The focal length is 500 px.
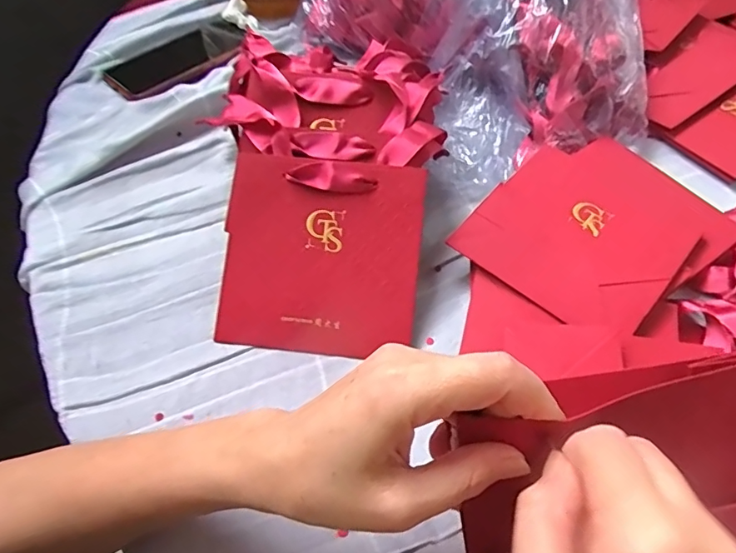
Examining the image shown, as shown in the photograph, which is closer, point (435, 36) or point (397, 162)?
point (397, 162)

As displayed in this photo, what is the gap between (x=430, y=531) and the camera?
0.28 m

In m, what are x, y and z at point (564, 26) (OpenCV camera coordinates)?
(0.169, -0.214, 0.427)

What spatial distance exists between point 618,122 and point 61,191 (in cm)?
50.3

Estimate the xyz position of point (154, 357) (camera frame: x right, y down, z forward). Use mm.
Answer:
(-150, 57, 349)

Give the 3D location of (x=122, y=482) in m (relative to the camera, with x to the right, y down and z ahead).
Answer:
(-0.112, 0.094, 0.227)

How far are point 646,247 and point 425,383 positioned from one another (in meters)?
0.27

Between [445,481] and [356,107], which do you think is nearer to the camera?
[445,481]

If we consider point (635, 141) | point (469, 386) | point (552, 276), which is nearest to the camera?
point (469, 386)

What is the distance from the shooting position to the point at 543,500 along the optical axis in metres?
0.18

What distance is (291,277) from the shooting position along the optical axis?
360mm

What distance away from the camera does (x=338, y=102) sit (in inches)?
15.93

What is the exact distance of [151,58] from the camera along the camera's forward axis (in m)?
0.56

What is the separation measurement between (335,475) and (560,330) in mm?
198

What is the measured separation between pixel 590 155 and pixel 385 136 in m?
0.19

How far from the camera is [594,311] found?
1.083 ft

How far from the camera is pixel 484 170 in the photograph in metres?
0.44

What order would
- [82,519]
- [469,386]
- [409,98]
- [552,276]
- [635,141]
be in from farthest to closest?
[635,141]
[409,98]
[552,276]
[82,519]
[469,386]

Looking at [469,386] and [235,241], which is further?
[235,241]

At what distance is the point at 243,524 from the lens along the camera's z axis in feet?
0.93

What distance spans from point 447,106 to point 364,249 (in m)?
0.20

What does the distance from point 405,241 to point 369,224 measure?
0.096 ft

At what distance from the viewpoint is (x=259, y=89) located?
407mm
